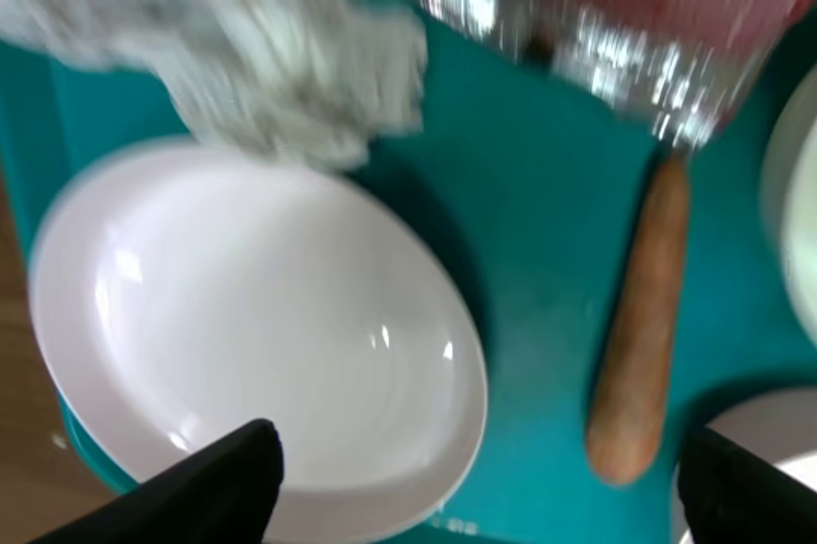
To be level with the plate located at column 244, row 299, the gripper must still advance 11.0cm.
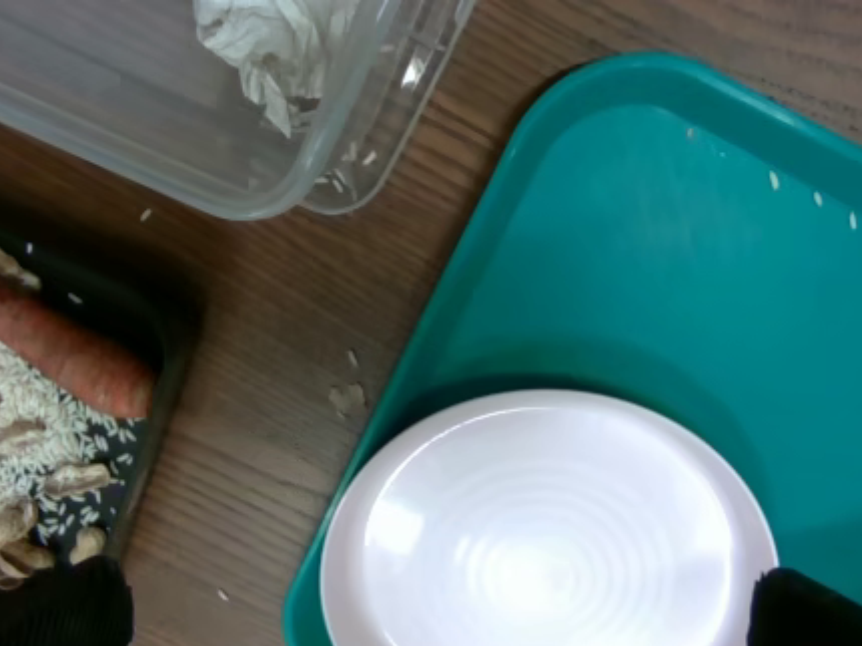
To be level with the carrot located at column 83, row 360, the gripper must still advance 15.4cm.
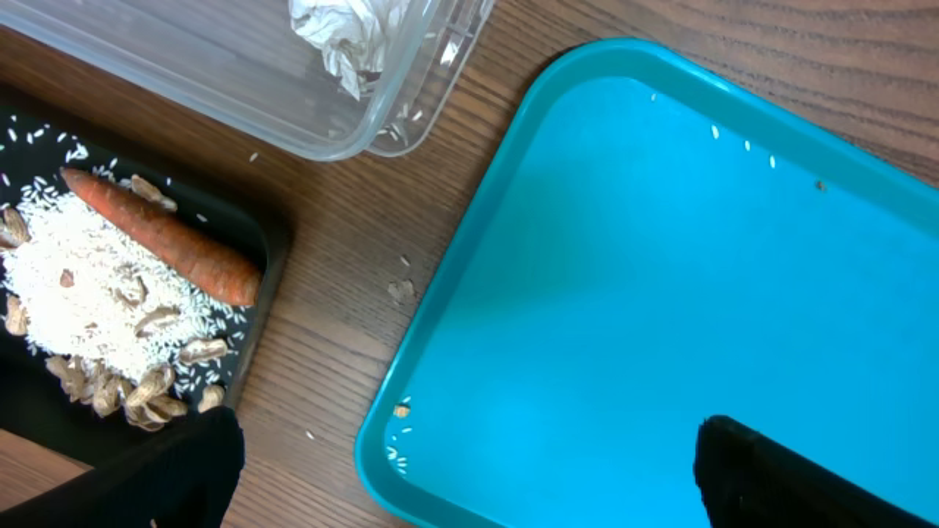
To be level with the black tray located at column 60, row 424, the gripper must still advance 15.8cm.
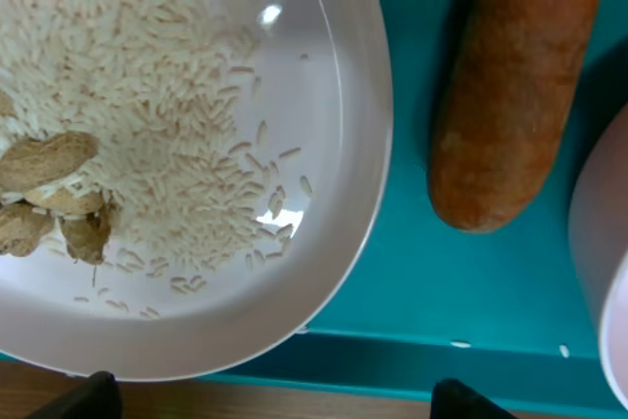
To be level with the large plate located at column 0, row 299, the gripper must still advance 7.7cm.
